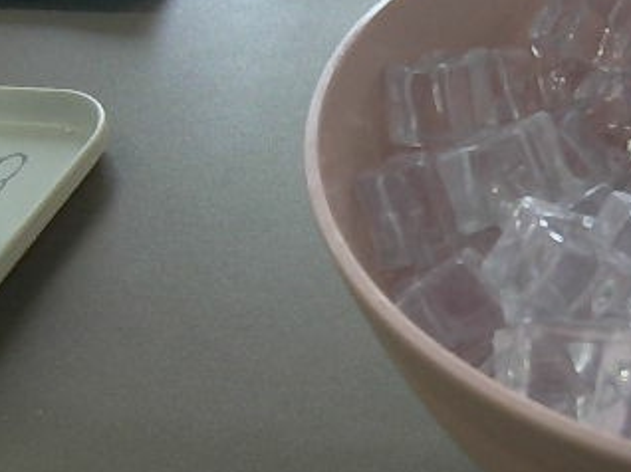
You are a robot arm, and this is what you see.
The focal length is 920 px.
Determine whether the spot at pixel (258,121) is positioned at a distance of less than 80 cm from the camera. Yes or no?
Yes.
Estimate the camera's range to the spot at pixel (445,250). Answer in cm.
Roughly 21.4 cm.
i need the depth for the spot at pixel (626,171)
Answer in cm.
Roughly 23.7 cm.
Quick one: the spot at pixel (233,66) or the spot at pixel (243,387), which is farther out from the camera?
The spot at pixel (233,66).
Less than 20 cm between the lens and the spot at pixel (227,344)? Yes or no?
No.
